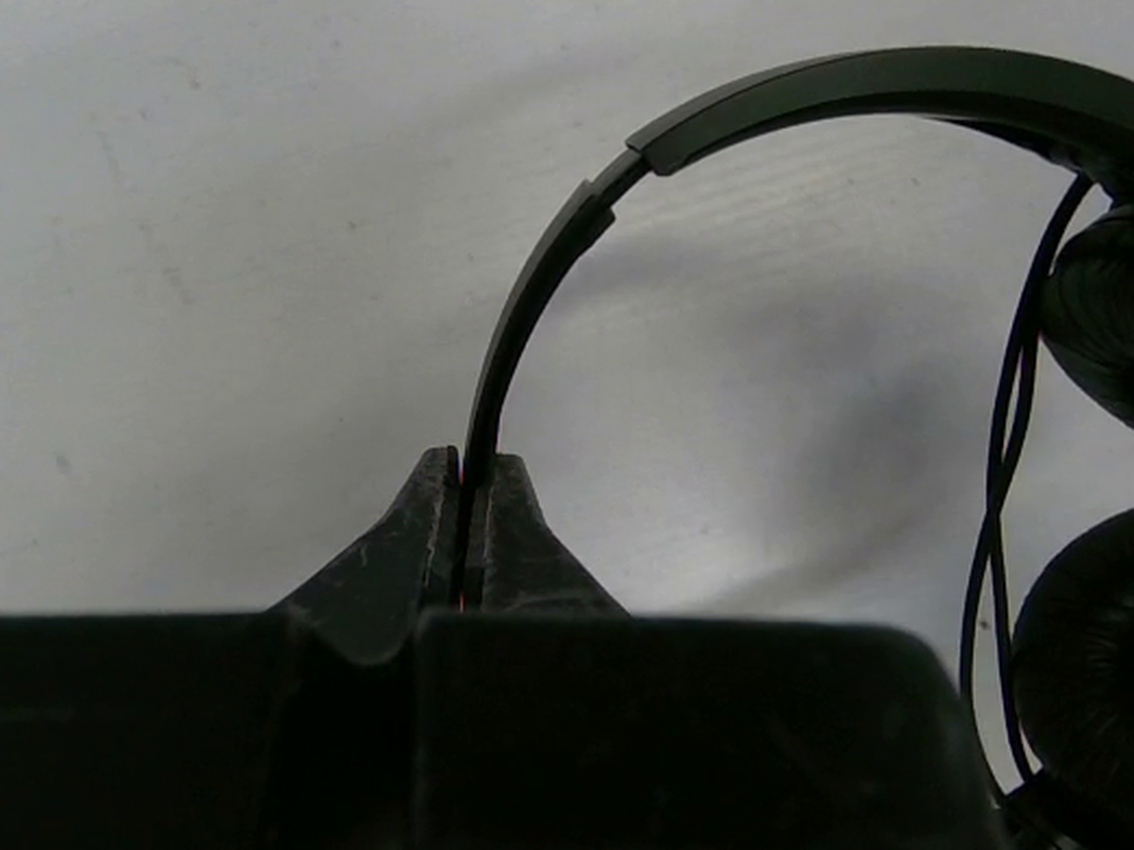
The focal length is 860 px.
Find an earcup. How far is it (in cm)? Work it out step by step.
Pixel: (1117, 640)
Opposite edges: (1116, 516), (1116, 829)
Size in the image = 829 - 516 = 313 px
Actual size ≈ 5.9 cm
Distance from the camera = focal length * actual size / size in the image = 860 * 5.9 / 313 = 16.2 cm
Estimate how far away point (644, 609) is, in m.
0.251
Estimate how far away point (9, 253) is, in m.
0.254
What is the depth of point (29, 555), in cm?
25.7
